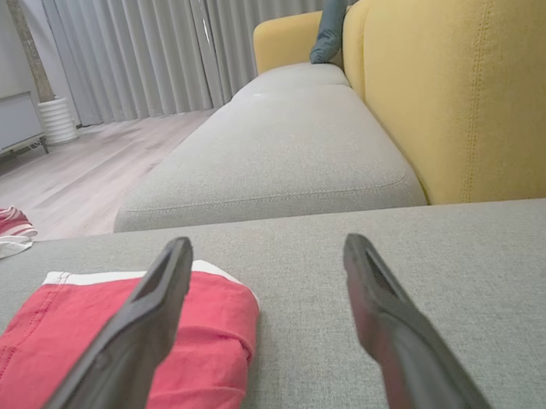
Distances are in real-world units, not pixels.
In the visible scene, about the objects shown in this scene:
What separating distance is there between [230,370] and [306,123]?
2.635 feet

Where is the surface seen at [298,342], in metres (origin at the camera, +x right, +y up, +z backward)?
(0.017, -0.093, -0.252)

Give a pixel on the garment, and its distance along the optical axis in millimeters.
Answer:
(47, 356), 213 millimeters

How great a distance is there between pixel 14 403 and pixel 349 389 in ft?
0.60

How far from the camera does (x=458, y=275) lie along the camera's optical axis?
0.29 m

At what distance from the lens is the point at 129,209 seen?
0.68 m

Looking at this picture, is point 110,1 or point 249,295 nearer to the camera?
point 249,295

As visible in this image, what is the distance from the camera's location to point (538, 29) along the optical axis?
0.45 metres

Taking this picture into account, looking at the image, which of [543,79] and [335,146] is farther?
[335,146]

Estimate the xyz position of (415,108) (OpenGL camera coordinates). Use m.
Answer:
(0.263, 0.178, -0.713)

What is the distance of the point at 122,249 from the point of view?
1.434 ft

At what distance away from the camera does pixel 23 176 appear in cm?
243.4

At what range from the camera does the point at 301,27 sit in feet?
8.70

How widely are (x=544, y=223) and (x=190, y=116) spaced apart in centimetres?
357.0

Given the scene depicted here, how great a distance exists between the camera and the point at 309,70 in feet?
7.01

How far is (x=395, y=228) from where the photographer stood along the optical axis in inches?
15.33

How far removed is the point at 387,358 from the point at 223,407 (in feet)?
0.42

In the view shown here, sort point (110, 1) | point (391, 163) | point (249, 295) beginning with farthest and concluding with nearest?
point (110, 1)
point (391, 163)
point (249, 295)
